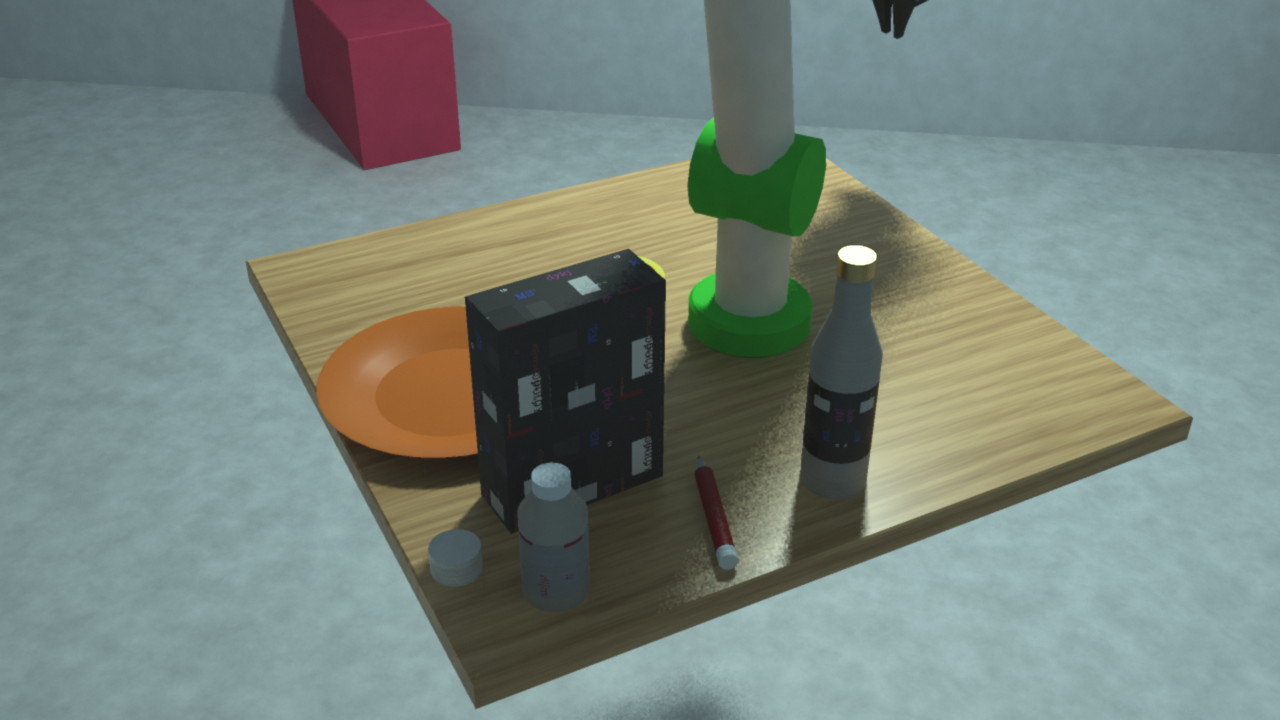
Input: Checking: how far is the point at column 185, row 371 from my camera right now, in meters? Number only.
Output: 2.80
Input: Work out how far the cylinder located at column 455, row 557 is from the camera's viewpoint. Report lengths in meters. Number only.
Output: 1.09
Input: Estimate the camera's range to the box located at column 569, row 379. Report lengths in meters. Number only.
Output: 1.09
Input: Estimate the camera's range to the bottle located at column 843, row 384. Report lengths in meters. Number only.
Output: 1.12
Input: How far is it from the bottle located at column 843, row 384 over to the box located at column 569, row 379, in meters? Number only.
Output: 0.23
Input: How far away from the viewer does the point at column 1011, row 655 sit, in meters? Number only.
Output: 2.15
Input: If you measured from the camera, would the point at column 694, row 45 or the point at column 400, row 406 be closer?
Output: point at column 400, row 406
